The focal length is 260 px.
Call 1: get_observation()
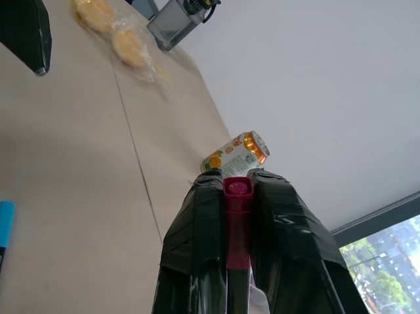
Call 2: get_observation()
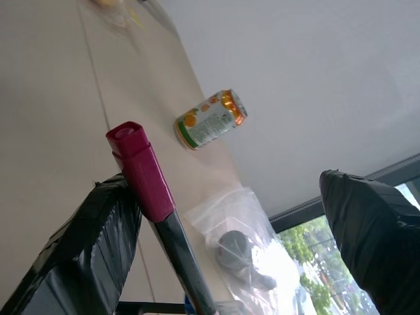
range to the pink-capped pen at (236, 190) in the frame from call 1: 3.2 in.
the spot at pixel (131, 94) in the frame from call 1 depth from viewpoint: 15.6 in.
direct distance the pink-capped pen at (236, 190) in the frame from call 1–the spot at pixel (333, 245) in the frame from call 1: 1.2 in.
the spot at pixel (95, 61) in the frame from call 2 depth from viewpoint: 11.9 in.
